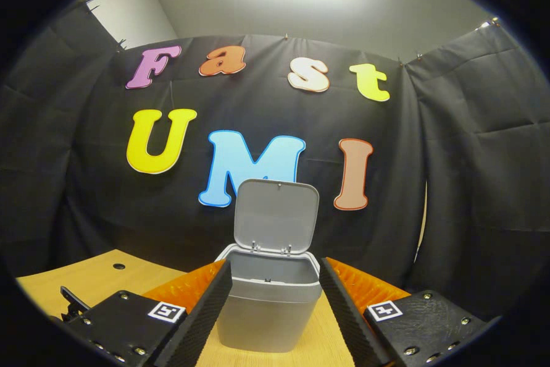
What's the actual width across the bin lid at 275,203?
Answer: 7.3 in
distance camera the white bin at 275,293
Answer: 9.6 in
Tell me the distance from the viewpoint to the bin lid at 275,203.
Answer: 17.2 in
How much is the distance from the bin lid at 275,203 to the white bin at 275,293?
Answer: 9.1 in
